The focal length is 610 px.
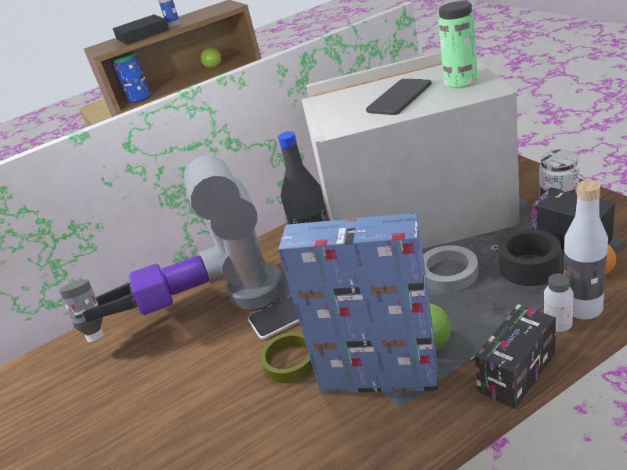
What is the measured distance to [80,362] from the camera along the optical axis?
114.3cm

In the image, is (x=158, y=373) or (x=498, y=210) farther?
(x=498, y=210)

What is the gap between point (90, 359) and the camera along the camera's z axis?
1.142 meters

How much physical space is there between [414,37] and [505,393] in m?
1.028

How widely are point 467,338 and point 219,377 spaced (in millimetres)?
419

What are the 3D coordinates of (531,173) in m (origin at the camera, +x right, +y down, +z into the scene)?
(0.484, -0.137, 1.353)

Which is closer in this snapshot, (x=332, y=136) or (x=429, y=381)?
(x=429, y=381)

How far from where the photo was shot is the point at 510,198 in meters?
1.171

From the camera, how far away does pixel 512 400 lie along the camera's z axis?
0.853m

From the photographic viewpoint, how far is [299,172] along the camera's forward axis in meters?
1.079

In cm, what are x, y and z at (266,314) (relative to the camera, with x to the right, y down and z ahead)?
(-8.8, 14.7, 113.0)

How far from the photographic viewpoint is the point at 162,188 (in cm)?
138.8

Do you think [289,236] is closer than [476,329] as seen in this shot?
Yes

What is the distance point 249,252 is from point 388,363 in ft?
1.159

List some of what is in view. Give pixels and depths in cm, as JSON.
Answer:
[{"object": "jar", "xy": [458, 44], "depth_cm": 107.0}, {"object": "bottle", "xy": [559, 301], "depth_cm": 92.7}]

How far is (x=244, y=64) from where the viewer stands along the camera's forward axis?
2166 mm

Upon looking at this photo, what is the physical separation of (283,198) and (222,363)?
1.016 feet

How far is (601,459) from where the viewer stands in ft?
4.907
